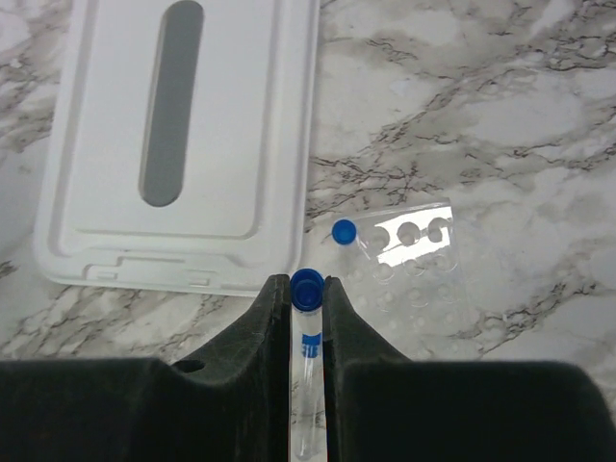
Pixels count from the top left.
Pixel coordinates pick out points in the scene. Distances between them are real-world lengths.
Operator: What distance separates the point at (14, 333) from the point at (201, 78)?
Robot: The distance is about 25.0 cm.
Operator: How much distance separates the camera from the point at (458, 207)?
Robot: Roughly 28.8 cm from the viewpoint.
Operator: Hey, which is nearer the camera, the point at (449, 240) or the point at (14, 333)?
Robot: The point at (449, 240) is closest.
